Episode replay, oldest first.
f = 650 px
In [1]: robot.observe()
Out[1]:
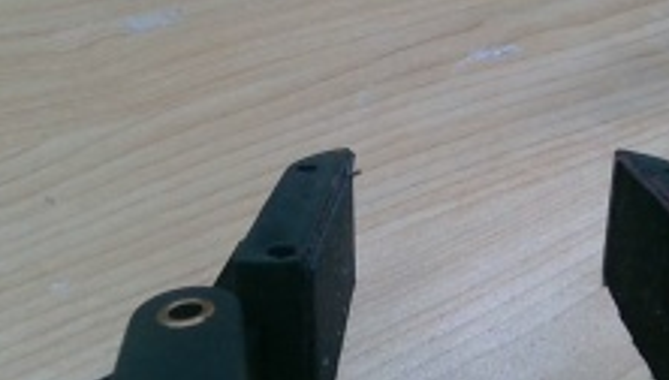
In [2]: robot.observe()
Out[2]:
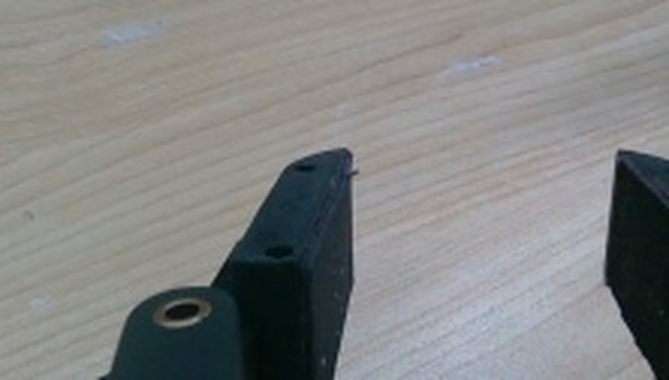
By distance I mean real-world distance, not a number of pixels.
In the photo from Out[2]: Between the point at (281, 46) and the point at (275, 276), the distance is 18.0 centimetres.
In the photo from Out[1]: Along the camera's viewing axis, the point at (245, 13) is 25.1 centimetres out.
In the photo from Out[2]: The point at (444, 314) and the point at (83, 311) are 8.3 centimetres apart.
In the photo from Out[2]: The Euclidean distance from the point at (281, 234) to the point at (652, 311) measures 5.0 centimetres.
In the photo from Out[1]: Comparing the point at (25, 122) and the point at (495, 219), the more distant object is the point at (25, 122).
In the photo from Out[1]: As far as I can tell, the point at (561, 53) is 22.8 centimetres from the camera.
